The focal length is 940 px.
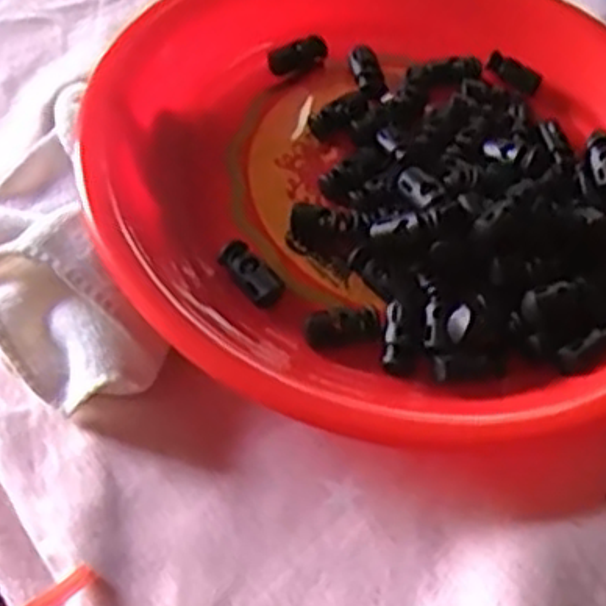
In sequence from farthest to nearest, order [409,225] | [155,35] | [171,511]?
[155,35], [409,225], [171,511]

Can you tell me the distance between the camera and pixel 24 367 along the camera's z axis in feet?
1.086

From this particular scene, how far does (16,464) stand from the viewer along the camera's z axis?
32.8 cm

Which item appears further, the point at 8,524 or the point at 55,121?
the point at 55,121

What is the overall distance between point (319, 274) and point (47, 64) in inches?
7.39

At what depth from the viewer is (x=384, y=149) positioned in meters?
0.385

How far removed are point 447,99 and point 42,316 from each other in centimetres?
19.6

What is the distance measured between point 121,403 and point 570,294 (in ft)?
0.558

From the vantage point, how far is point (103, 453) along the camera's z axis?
32.8 cm

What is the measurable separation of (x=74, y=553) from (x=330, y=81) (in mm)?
226

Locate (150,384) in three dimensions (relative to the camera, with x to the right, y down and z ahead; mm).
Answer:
(-54, 29, 339)

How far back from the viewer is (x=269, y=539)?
0.311 meters

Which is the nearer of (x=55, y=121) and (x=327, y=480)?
(x=327, y=480)

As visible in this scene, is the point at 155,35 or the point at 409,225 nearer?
the point at 409,225

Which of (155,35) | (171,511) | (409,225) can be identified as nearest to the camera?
(171,511)

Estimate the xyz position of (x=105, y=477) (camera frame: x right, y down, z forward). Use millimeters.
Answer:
(-66, 59, 323)

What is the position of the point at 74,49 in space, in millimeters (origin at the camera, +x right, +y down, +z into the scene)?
(-110, -123, 463)

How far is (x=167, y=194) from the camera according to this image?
36.0 centimetres

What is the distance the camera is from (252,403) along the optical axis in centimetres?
33.6

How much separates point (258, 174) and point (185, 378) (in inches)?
3.66

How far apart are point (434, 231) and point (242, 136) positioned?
100 millimetres

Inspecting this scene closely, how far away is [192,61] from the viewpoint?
1.323 ft

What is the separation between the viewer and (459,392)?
0.336 m
